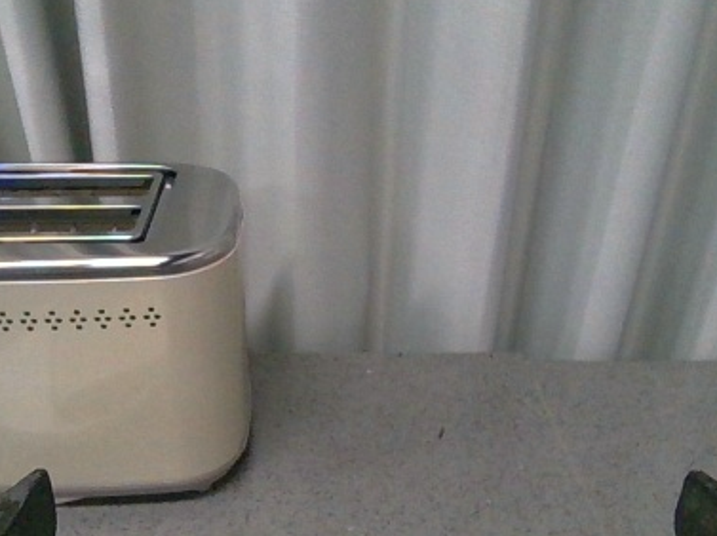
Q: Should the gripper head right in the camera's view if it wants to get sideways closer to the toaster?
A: No.
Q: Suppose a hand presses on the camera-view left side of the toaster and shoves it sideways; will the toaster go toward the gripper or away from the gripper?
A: Toward the gripper.
